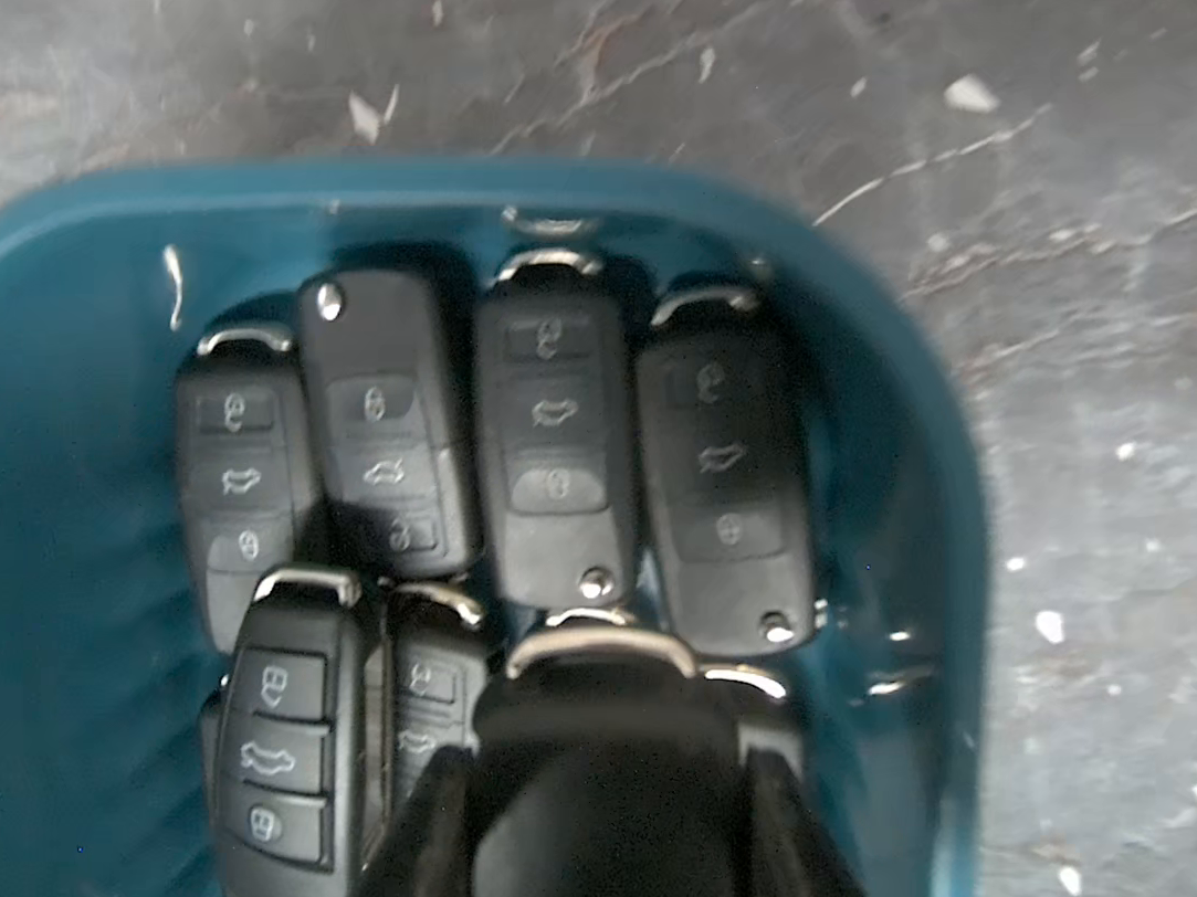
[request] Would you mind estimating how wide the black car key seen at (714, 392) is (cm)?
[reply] Roughly 3.1 cm.
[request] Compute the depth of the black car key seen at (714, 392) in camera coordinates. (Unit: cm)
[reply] Depth: 14.2 cm.
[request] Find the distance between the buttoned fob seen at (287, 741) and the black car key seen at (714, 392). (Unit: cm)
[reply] Best guess: 10.3 cm.
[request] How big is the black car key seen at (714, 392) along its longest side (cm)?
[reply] It's about 6.9 cm long.
